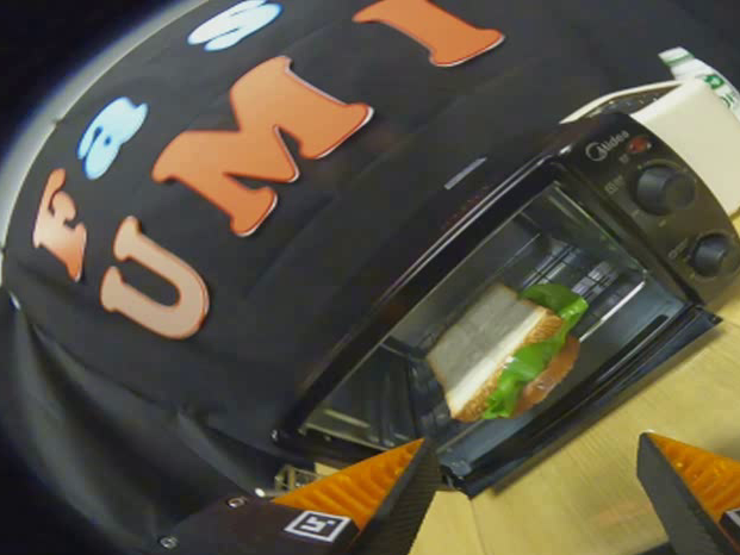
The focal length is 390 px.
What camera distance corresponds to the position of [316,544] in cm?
6.9

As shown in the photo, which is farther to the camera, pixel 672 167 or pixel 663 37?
pixel 663 37

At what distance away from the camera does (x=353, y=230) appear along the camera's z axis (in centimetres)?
70.3

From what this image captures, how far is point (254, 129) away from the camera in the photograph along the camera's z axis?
63.2 centimetres

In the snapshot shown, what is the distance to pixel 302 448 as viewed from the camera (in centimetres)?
25.3

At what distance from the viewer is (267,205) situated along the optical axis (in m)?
0.688

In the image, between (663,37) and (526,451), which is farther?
(663,37)

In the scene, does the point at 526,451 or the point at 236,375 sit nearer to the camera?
the point at 526,451

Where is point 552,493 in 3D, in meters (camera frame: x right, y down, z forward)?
(0.120, 0.186, 0.224)

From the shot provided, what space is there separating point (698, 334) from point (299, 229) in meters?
0.640

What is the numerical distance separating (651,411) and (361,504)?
0.209 metres

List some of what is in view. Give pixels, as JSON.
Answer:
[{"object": "sandwich", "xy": [508, 349]}, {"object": "small black toaster oven", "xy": [594, 224]}]

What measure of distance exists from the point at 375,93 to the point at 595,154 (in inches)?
20.88

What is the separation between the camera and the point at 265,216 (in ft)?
2.277

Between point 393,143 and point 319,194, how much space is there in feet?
0.524

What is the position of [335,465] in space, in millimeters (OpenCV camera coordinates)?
(-38, 153, 261)

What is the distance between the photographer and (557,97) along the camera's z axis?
57.9 cm

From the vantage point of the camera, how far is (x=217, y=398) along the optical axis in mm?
868
